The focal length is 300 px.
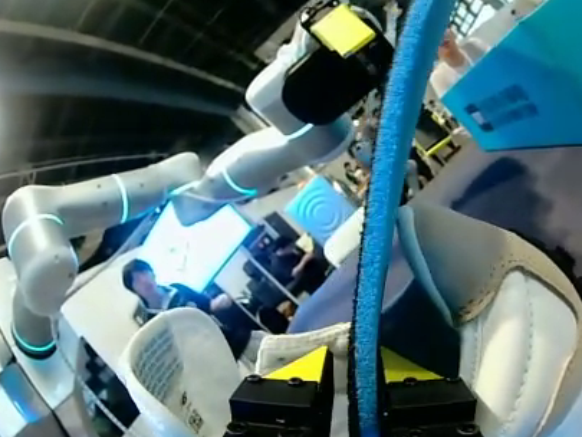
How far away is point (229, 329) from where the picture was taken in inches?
69.19

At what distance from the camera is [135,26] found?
349.1 cm

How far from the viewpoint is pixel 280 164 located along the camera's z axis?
1.660 ft

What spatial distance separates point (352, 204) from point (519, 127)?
9.533ft

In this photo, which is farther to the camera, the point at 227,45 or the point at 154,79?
the point at 227,45

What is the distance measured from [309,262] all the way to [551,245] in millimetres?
3698

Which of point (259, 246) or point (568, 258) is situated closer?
point (568, 258)

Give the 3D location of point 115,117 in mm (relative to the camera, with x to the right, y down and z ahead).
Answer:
(-3133, -1753, 4436)

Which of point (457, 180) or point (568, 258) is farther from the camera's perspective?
point (457, 180)

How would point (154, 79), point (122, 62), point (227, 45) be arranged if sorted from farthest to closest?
point (227, 45) → point (154, 79) → point (122, 62)

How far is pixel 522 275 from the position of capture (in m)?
0.079

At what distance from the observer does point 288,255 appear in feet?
13.051

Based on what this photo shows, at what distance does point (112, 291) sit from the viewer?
287.8 cm

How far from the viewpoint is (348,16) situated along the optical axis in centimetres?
14.3

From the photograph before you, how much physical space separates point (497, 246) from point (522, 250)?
0.010 meters

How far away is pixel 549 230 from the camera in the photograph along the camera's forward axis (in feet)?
0.565

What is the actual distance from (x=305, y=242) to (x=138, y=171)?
3809 mm

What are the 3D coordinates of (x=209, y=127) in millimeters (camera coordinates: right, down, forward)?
(-1917, -2049, 6510)

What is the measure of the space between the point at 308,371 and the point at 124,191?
1.880ft

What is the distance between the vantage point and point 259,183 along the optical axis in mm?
558

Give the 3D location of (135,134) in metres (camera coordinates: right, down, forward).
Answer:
(-3.025, -1.597, 5.099)

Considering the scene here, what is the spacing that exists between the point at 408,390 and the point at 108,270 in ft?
12.141

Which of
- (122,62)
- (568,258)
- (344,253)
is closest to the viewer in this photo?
(568,258)
